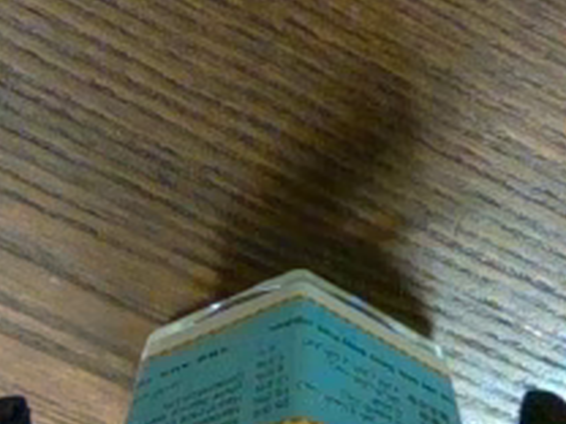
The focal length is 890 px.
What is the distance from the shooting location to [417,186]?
0.361 ft

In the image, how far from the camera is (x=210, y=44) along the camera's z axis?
0.10 metres

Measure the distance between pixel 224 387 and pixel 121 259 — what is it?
0.03 m

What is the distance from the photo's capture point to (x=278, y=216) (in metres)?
0.11

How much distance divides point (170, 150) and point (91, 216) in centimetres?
1.4

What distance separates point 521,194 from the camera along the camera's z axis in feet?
0.36

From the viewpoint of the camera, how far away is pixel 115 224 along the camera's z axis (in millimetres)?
114

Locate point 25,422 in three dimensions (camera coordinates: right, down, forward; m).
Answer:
(-0.027, 0.022, 0.094)

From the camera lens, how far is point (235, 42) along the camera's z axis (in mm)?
102

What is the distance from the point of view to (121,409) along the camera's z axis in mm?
127

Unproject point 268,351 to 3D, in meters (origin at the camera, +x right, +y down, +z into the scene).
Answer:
(-0.002, 0.015, 0.098)

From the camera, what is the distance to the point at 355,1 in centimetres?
10.0

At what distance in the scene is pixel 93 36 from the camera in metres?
0.10

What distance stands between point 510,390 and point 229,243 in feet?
0.14

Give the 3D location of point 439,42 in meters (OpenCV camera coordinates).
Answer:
(0.018, -0.020, 0.102)

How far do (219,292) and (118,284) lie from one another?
1.3cm

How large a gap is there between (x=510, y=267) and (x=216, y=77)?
0.04 metres

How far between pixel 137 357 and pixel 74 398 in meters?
0.01
